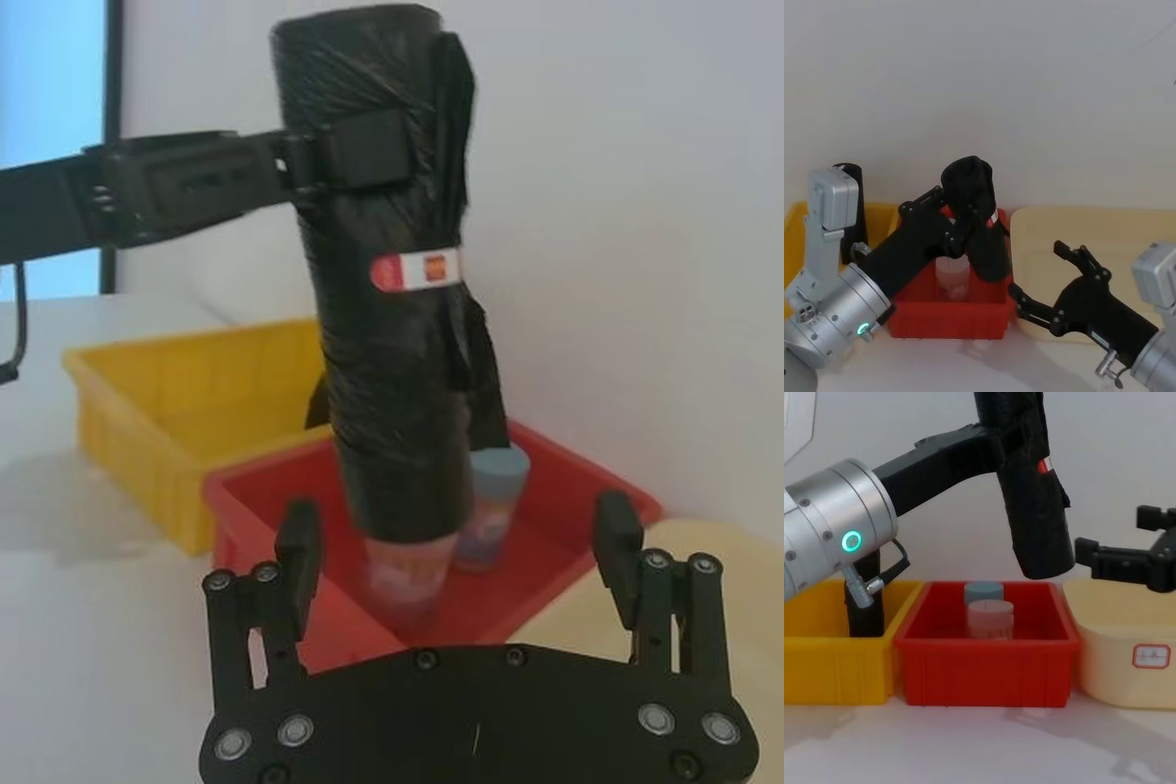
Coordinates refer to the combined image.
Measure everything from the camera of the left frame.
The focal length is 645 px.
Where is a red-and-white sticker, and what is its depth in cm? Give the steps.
Pixel: (417, 272)
Endpoints: (371, 275), (460, 266)
Apparent size = sqrt((460 - 371)^2 + (275 - 266)^2) = 89 px
True size ≈ 2.7 cm
Depth = focal length * true size / apparent size = 645 * 2.7 / 89 = 19.6 cm
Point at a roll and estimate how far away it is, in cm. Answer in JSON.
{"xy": [389, 327], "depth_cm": 18.5}
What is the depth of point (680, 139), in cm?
38.4
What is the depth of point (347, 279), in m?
0.183
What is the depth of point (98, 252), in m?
0.902
